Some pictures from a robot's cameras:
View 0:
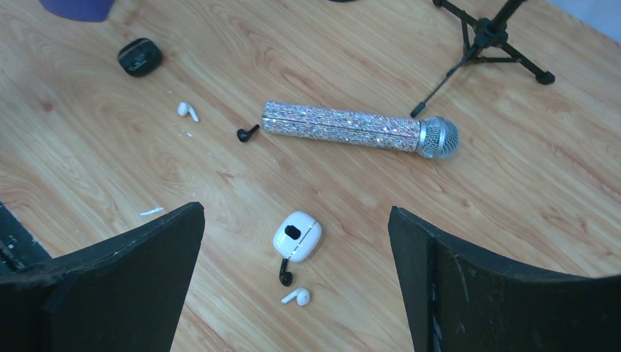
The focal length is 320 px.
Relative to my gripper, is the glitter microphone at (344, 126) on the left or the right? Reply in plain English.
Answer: Right for the glitter microphone at (344, 126).
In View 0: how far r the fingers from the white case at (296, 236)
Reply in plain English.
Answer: Distance is 20 cm.
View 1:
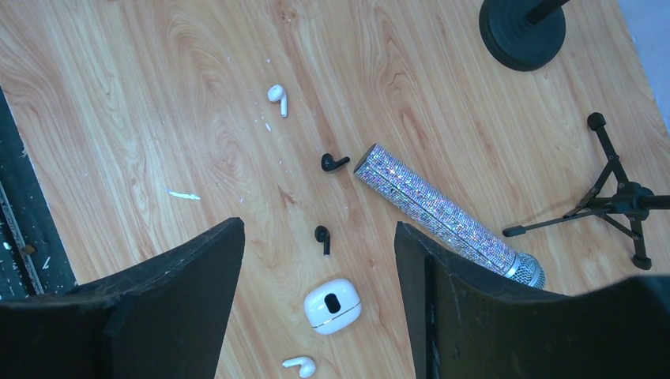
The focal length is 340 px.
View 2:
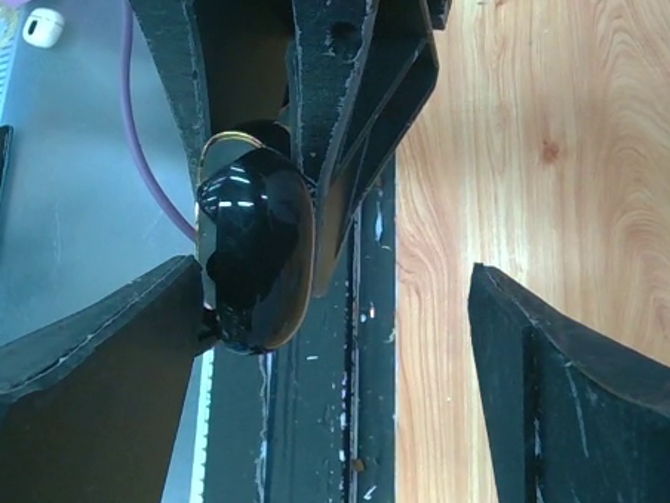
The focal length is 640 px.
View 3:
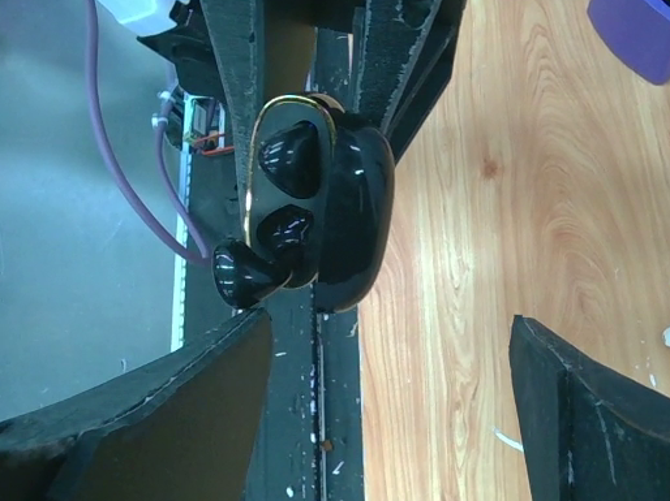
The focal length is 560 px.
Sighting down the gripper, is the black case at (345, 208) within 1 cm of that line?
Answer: Nope.
